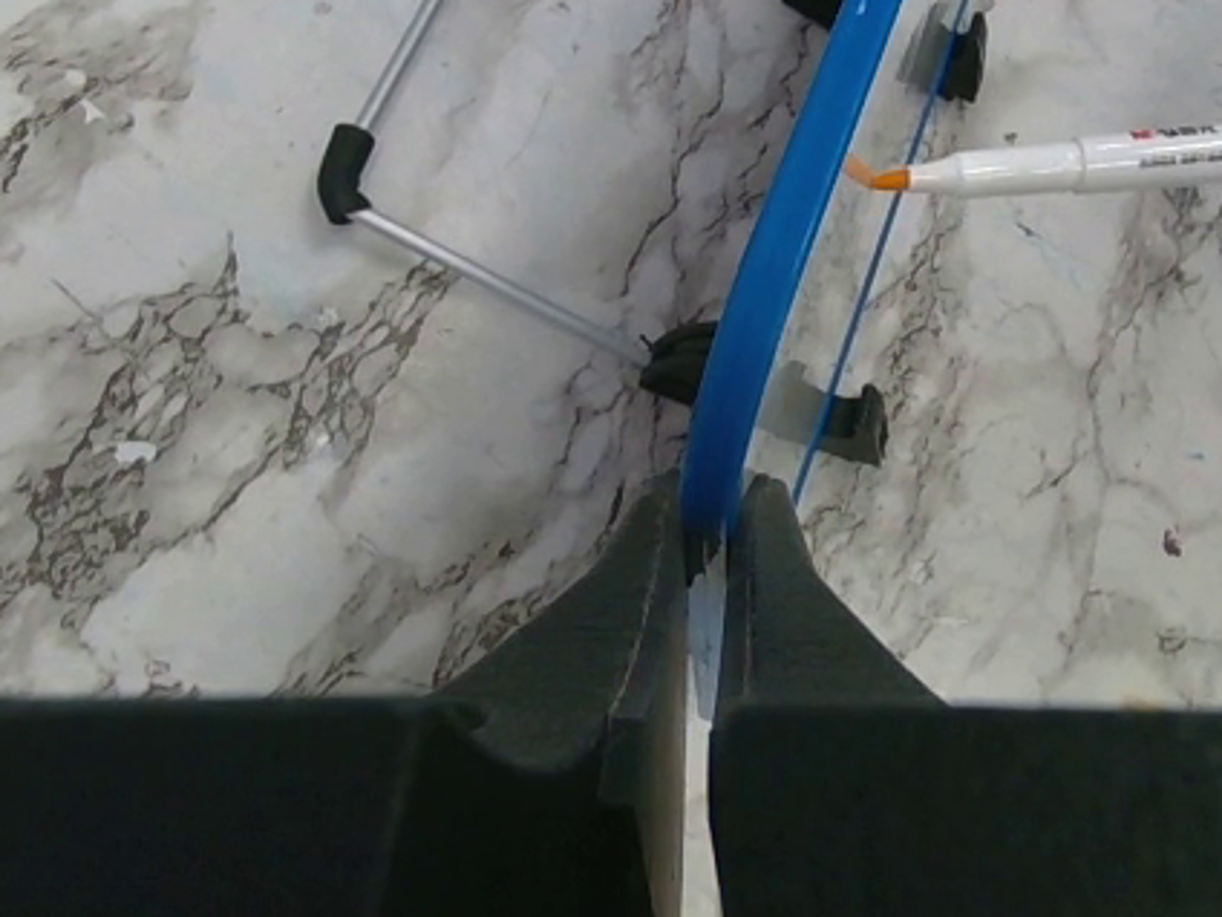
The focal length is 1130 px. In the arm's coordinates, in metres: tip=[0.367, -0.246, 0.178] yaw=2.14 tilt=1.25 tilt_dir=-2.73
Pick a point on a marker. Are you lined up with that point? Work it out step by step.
Marker: pixel (1148, 160)
Where the gripper would land if lowered straight down: (482, 633)
Offset right in the image ≈ 0.072 m
Offset up in the image ≈ 0.062 m
Image right, in the arm's axes = (cos(yaw), sin(yaw)) = (cos(2.14), sin(2.14)) = (-0.539, 0.842)
Image up, in the arm's axes = (-sin(yaw), cos(yaw)) = (-0.842, -0.539)
Move = offset right × image right + offset up × image up = 0.072 × (-0.539, 0.842) + 0.062 × (-0.842, -0.539) = (-0.091, 0.027) m
New position = tip + move = (0.367, -0.246) + (-0.091, 0.027) = (0.276, -0.219) m
Length of the move = √((-0.091)² + 0.027²) = 0.095 m
Lined up (within 0.02 m)? 0.095 ≥ 0.02, so no
